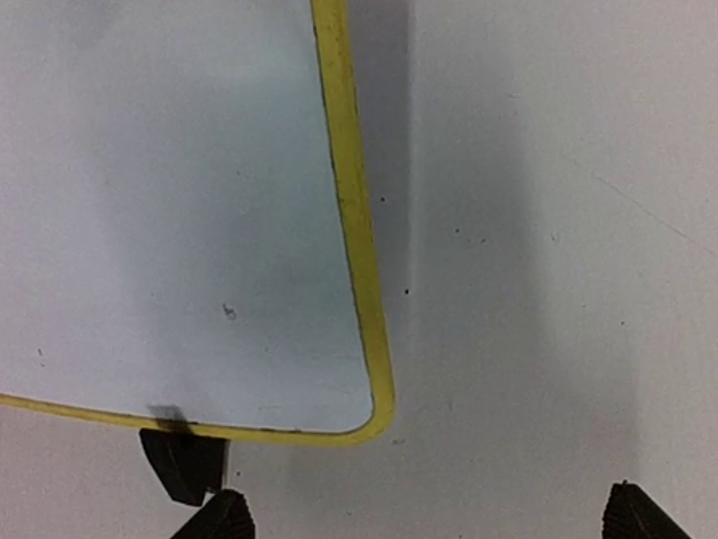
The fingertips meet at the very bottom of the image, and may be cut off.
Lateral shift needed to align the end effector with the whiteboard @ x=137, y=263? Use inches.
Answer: 3.0 in to the left
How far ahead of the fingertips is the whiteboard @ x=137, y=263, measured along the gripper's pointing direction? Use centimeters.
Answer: around 5.3 cm
